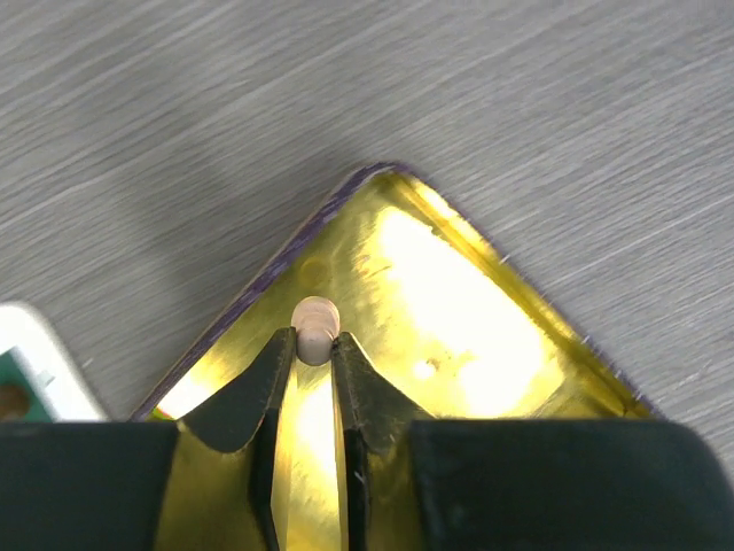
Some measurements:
Prompt: Please determine how far apart point [301, 88] and point [45, 390] are. (Unit: millimetres) Roughly is fine. Spell it out.
Response: One hundred sixty-nine millimetres

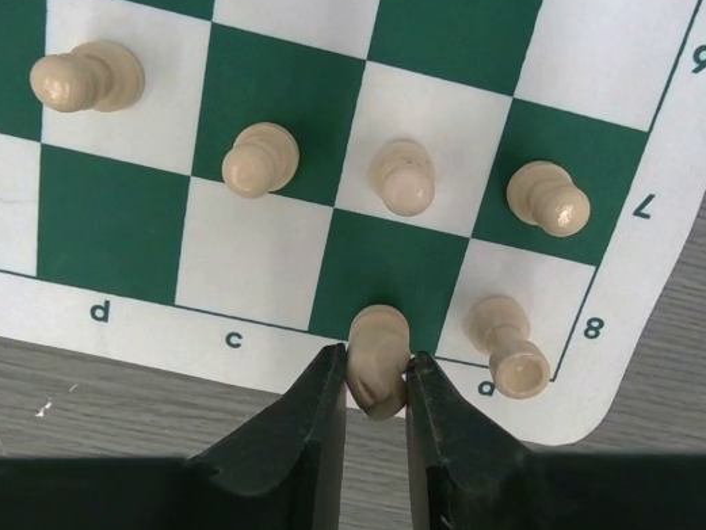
Prompt: Please determine how far apart point [648, 410] and point [208, 179] are. (Unit: millimetres) Roughly is fine. Spell it out.
Response: One hundred forty-six millimetres

